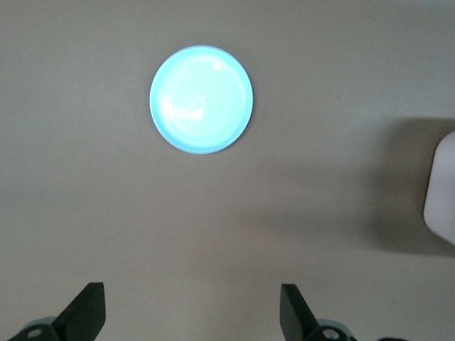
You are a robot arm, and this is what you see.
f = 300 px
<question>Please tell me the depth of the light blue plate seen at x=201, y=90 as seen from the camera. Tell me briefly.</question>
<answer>It's 543 mm away.</answer>
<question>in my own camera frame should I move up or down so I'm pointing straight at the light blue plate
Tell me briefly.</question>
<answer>Camera frame says up.</answer>
